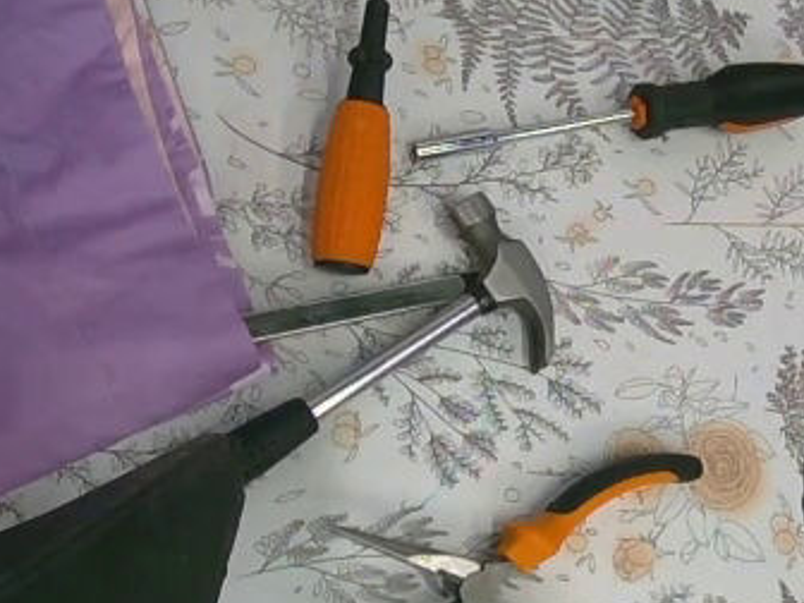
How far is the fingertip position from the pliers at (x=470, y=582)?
Looks like 202 mm.
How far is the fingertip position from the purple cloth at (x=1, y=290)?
Looks like 220 mm.
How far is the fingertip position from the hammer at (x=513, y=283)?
Looks like 220 mm.
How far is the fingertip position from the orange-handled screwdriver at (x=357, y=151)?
Looks like 222 mm.
